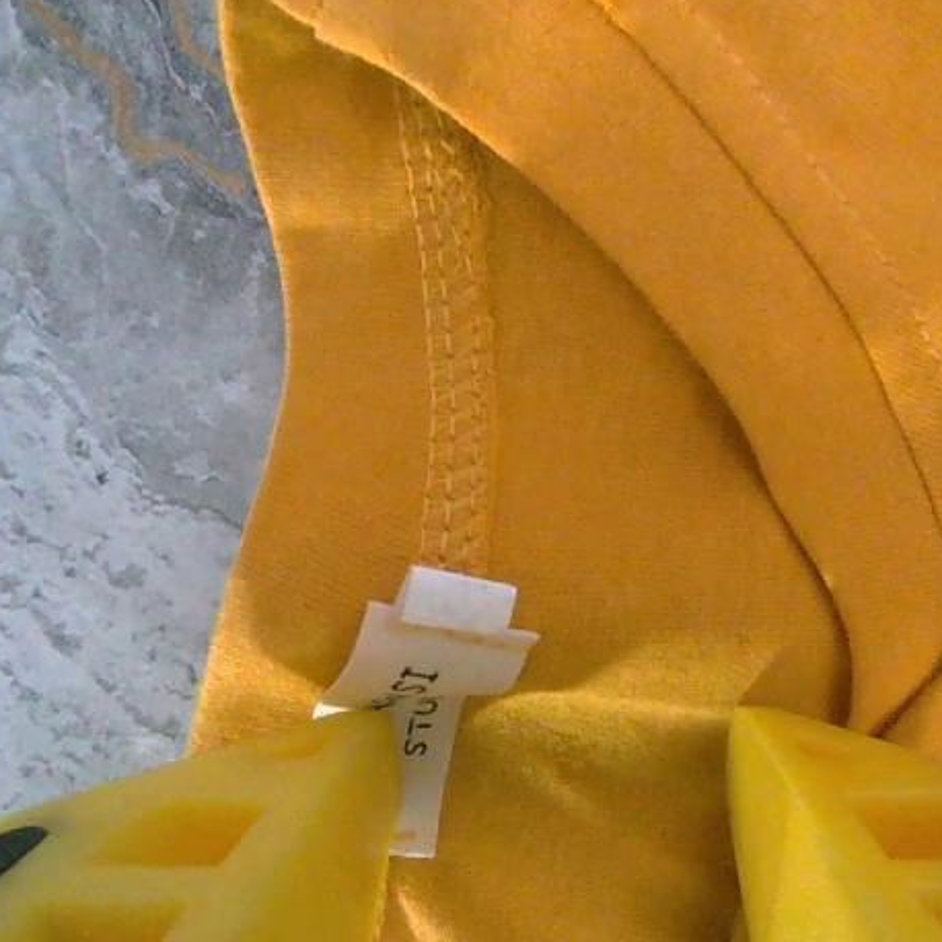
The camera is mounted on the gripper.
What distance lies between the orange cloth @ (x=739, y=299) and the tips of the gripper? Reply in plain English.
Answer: approx 55 millimeters
